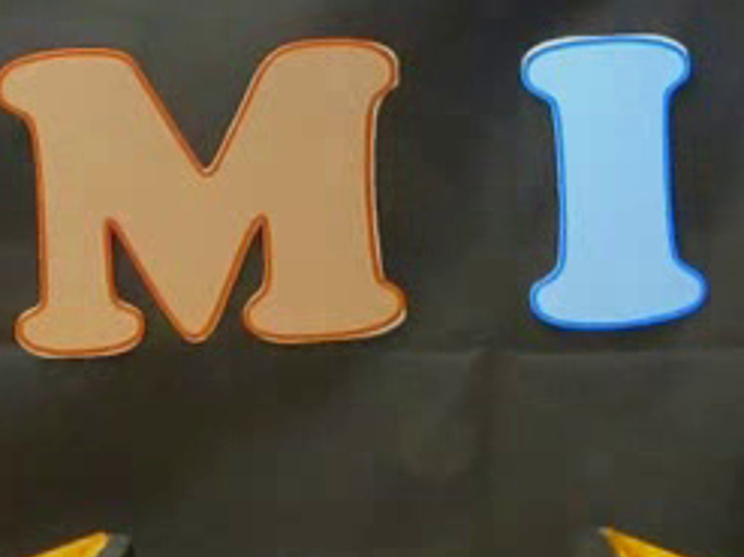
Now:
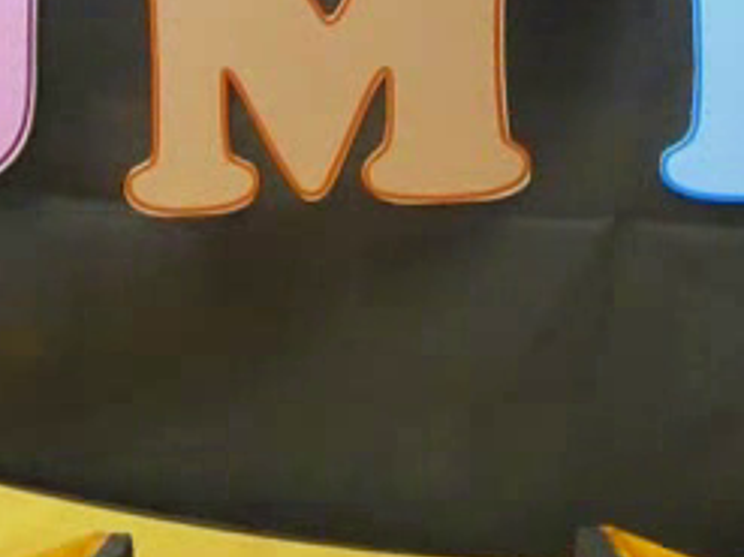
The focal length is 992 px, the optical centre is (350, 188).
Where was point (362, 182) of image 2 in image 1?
[244, 323]
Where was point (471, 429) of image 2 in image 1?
[361, 553]
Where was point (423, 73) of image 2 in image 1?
[297, 220]
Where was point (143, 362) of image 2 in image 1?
[42, 498]
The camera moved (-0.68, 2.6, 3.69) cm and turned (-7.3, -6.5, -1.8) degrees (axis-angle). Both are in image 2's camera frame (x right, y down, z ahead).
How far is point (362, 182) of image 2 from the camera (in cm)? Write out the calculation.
Match in image 1: (244, 323)
Lens distortion: too large to triangulate
Estimated depth ≈ 76.4 cm
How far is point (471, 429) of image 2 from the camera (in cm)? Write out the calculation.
Match in image 1: (361, 553)
Lens distortion: too large to triangulate
Estimated depth ≈ 75.8 cm
